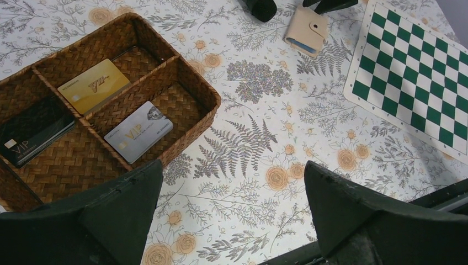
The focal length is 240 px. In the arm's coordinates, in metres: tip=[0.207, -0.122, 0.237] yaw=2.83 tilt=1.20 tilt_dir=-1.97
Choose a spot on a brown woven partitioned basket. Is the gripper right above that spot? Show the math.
Brown woven partitioned basket: at (80, 162)
Spot straight below the gripper: (197, 193)
Gap right in the image ≈ -0.168 m
Gap up in the image ≈ 0.037 m
Image right, in the arm's axes = (cos(yaw), sin(yaw)) = (cos(2.83), sin(2.83)) = (-0.952, 0.307)
Image up, in the arm's axes = (-sin(yaw), cos(yaw)) = (-0.307, -0.952)
Move = gap right * image right + gap up * image up = -0.168 * (-0.952, 0.307) + 0.037 * (-0.307, -0.952) = (0.149, -0.087) m
Target = tip + move = (0.207, -0.122) + (0.149, -0.087) = (0.356, -0.209) m
Length of the move = sqrt(0.149^2 + (-0.087)^2) = 0.173 m
Lined up (within 0.02 m)? 0.173 >= 0.02, so no
